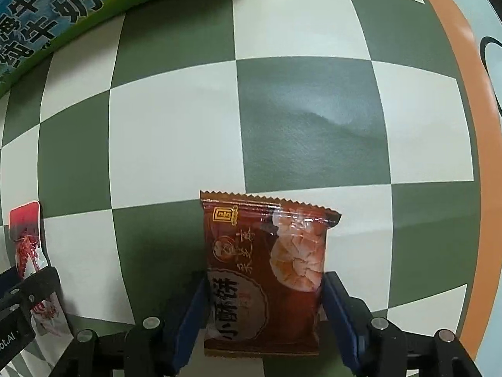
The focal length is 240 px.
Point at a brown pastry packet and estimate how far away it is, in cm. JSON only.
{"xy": [266, 230], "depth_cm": 10.7}
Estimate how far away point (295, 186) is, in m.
0.117
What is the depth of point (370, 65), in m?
0.108
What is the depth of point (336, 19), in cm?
10.5
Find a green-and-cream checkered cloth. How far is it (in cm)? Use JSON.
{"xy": [304, 125], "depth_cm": 11.3}
